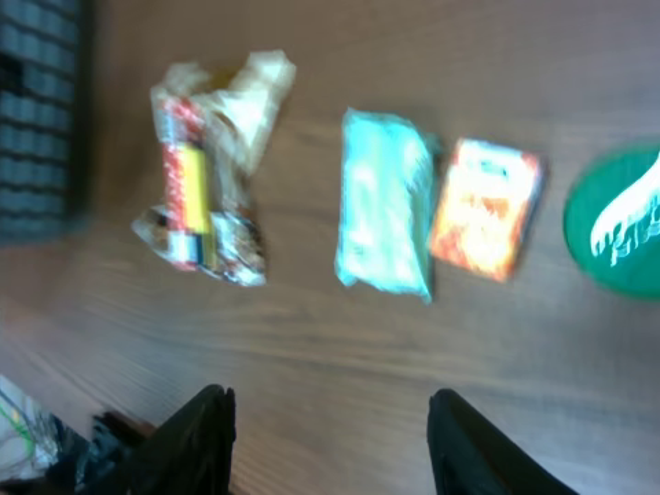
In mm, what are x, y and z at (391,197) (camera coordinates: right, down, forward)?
(42, -35, 309)

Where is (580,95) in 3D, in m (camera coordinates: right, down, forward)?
(0.153, -0.092, 0.267)

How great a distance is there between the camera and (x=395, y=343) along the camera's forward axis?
1.122 feet

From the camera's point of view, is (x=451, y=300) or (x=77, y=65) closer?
(x=451, y=300)

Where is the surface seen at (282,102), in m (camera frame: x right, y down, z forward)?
(-0.043, -0.133, 0.408)

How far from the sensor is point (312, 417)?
0.389 meters

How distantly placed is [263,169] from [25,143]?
0.319 meters

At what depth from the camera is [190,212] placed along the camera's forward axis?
0.409 metres

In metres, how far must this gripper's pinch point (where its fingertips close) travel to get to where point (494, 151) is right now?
0.226

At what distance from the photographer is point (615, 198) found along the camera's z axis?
0.187 meters

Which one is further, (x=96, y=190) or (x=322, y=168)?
(x=96, y=190)

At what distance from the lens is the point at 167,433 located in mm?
71

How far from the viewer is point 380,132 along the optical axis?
31.3 centimetres

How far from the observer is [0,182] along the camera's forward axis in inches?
20.20

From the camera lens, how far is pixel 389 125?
310 mm

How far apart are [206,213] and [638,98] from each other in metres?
0.332

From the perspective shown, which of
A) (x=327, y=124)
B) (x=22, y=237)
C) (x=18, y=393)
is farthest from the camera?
(x=18, y=393)

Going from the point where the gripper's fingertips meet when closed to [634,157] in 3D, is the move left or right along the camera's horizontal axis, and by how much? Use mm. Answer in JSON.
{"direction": "right", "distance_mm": 126}

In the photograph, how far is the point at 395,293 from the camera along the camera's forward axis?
1.121 feet

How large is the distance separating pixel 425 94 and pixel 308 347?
8.98 inches

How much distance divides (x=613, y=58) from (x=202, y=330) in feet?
1.388

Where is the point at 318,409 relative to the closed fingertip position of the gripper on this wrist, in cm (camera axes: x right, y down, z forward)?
(-1.1, 10.5, 29.0)

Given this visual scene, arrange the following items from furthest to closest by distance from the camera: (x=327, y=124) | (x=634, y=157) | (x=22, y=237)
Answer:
(x=22, y=237)
(x=327, y=124)
(x=634, y=157)

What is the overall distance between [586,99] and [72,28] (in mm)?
588

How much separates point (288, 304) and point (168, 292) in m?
0.182

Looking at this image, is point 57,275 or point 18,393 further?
point 18,393

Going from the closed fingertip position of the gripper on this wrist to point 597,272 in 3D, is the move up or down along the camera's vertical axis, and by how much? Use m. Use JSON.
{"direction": "up", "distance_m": 0.023}
